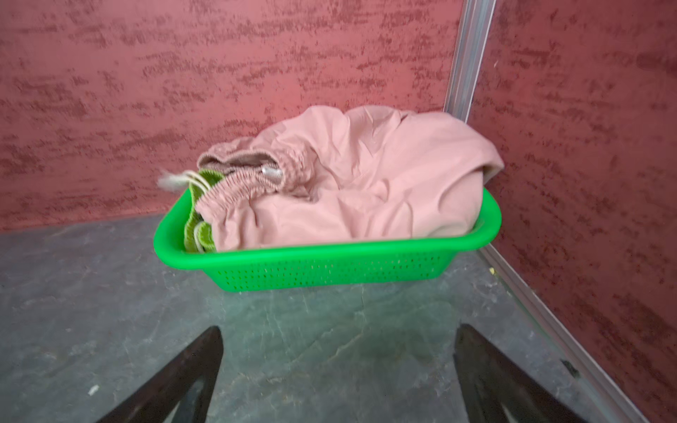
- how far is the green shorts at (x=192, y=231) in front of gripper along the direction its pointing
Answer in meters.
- 0.180 meters
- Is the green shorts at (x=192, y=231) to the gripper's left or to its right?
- left
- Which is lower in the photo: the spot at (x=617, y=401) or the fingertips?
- the spot at (x=617, y=401)
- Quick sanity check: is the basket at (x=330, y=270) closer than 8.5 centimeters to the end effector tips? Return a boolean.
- false
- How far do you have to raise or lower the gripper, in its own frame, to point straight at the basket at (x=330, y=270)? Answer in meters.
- down 0.094 meters
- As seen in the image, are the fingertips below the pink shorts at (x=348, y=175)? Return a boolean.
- true
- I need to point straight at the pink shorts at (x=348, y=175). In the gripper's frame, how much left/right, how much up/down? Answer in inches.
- right 1.0 inches, down 1.5 inches
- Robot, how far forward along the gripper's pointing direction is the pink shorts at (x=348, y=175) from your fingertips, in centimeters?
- 28.1 centimeters
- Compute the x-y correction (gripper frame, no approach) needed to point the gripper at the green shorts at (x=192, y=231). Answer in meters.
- left 0.166 meters, down 0.066 meters
